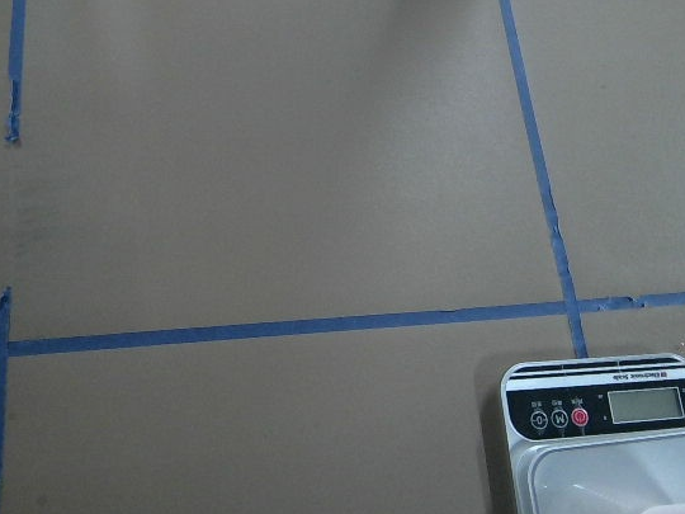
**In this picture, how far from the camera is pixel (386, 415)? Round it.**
40 cm.

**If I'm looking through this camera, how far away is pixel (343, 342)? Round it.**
41 cm.

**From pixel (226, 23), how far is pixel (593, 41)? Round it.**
32 cm.

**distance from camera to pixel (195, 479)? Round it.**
37 cm.

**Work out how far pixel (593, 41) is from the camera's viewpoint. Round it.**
52 cm.

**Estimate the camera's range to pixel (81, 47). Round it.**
45 cm.

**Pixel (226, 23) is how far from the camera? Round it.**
47 cm.

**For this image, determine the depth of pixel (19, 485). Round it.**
36 cm.

